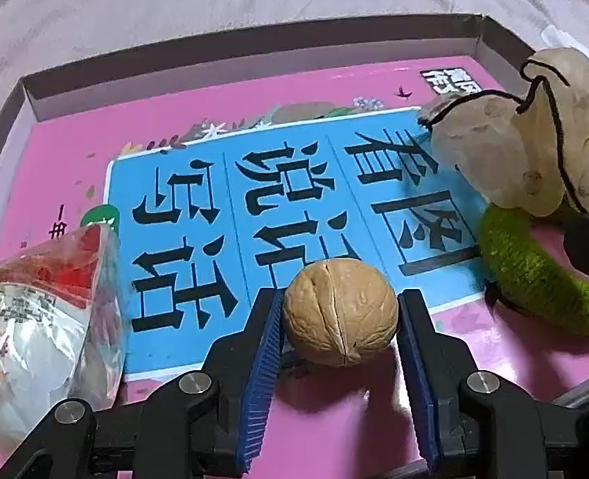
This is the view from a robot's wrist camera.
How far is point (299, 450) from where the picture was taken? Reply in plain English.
Its depth is about 119 millimetres.
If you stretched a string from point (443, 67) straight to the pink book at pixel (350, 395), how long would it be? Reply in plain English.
Roughly 204 millimetres.
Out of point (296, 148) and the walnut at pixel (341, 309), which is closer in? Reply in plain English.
The walnut at pixel (341, 309) is closer.
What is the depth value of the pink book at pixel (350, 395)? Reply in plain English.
The pink book at pixel (350, 395) sits about 128 millimetres away.
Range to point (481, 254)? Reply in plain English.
Approximately 158 millimetres.
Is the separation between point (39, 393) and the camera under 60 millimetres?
no
